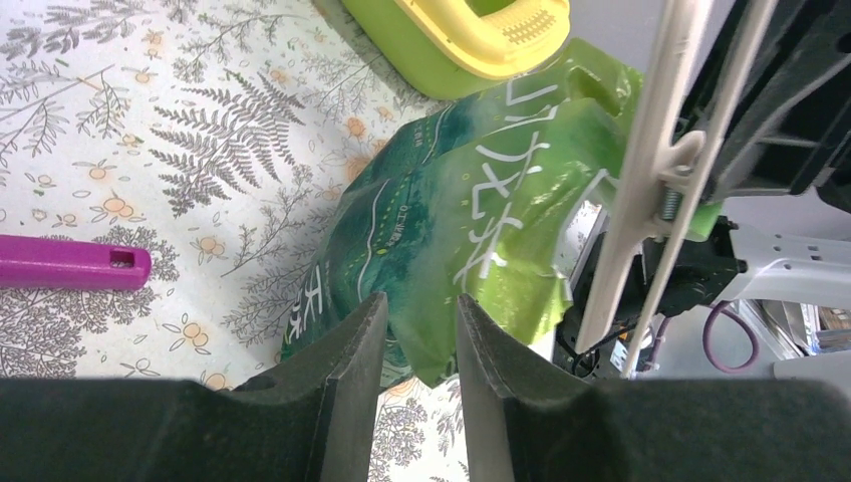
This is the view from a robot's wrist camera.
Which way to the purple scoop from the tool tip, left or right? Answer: left
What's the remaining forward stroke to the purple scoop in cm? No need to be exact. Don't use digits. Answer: five centimetres
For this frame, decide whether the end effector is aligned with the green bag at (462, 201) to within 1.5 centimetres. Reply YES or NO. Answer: NO
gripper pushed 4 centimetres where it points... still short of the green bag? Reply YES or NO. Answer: YES
